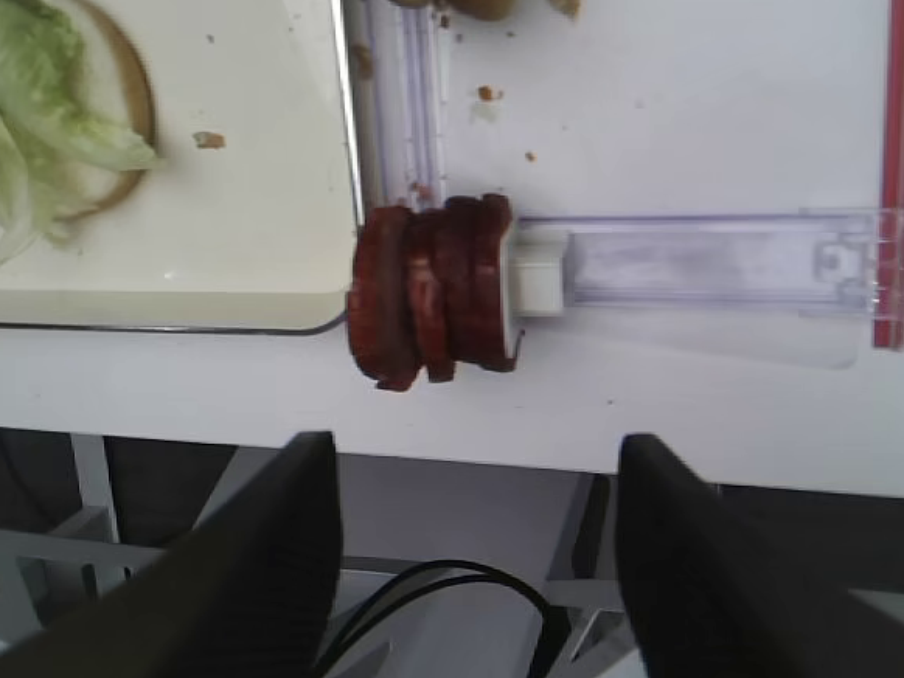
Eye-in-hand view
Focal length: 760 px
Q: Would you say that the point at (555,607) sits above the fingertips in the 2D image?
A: no
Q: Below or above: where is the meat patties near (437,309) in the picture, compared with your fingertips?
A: above
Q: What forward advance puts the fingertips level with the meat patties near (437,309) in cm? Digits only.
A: 12.1
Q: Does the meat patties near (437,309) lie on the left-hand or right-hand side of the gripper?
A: left
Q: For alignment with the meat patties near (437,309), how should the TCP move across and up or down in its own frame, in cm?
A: left by 1.3, down by 2.1
